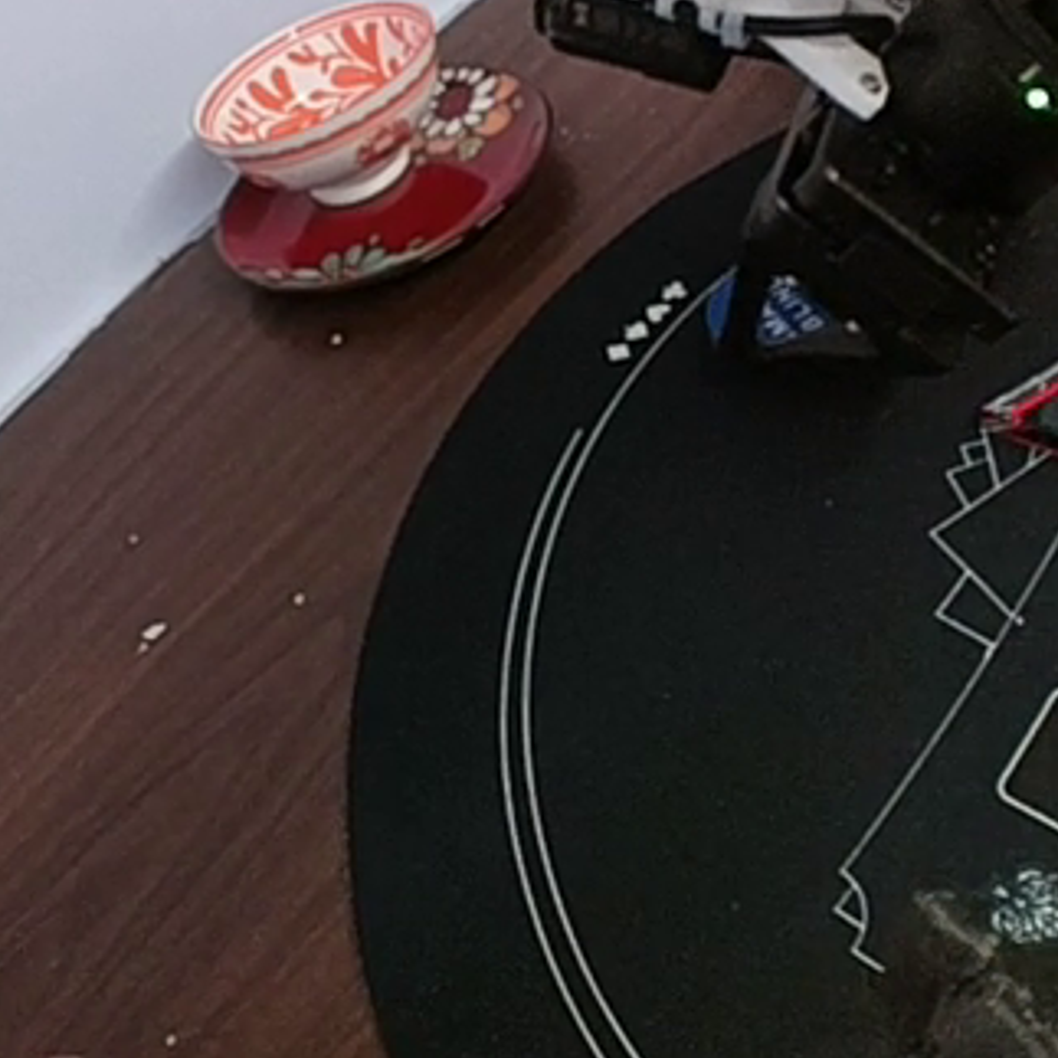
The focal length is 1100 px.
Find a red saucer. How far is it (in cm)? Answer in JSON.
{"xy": [483, 139], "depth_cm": 48.4}
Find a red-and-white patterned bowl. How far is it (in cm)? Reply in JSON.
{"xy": [352, 142], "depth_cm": 43.5}
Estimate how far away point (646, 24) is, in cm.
26.1
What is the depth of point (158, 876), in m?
0.294
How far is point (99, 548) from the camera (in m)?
0.404
